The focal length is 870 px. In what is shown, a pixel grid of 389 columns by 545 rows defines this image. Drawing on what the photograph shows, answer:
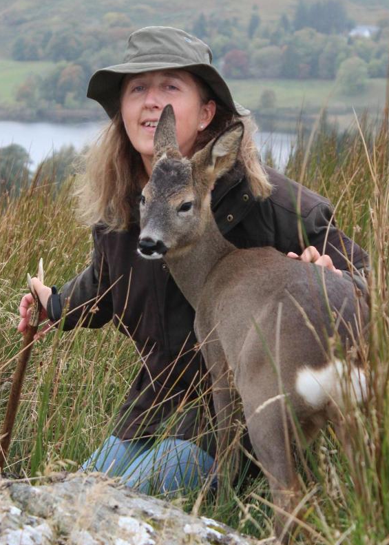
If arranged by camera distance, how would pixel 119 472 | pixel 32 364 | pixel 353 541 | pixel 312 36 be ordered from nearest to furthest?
pixel 353 541 → pixel 119 472 → pixel 32 364 → pixel 312 36

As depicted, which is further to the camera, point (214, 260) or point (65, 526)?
point (214, 260)

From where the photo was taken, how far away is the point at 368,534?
7.07 feet

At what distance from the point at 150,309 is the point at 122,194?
1.87 ft

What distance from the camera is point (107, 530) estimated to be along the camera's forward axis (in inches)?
90.9

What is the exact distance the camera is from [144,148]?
404cm

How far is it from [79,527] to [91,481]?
332 mm

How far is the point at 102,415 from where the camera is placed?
4190 mm

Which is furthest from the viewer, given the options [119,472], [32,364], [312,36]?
[312,36]

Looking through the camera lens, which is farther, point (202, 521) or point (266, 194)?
point (266, 194)

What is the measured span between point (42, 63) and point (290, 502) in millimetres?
16328

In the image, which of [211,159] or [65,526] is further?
[211,159]

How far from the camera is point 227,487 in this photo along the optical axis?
347 cm

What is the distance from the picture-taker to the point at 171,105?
3762 mm

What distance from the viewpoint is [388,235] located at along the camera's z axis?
115 inches

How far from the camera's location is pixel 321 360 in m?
2.79

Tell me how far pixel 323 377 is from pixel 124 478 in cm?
89

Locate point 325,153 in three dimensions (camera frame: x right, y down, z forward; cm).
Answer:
(104, -94, 694)

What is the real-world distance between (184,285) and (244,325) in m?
0.61

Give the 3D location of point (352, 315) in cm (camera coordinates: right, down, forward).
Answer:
(52, 14, 287)

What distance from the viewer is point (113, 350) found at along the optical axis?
4911 millimetres

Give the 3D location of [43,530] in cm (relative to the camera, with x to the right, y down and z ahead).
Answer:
(-39, 66, 226)

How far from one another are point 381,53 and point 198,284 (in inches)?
265
